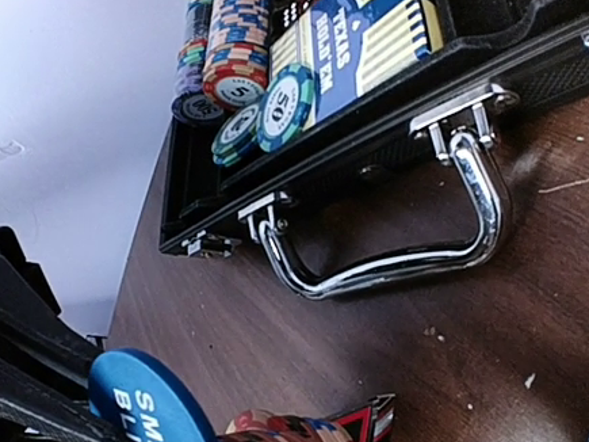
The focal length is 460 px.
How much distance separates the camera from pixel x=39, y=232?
448mm
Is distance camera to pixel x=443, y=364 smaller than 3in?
No
